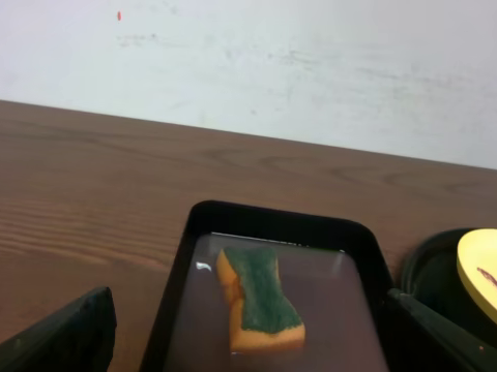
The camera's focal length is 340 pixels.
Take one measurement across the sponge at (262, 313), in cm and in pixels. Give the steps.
Real span ≈ 8.6 cm
Opposite edges: (252, 249), (269, 350)
Apparent span = √((269 - 252)² + (350 - 249)²) = 102 px
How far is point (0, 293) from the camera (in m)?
0.268
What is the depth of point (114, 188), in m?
0.415
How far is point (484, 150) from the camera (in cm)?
62.9
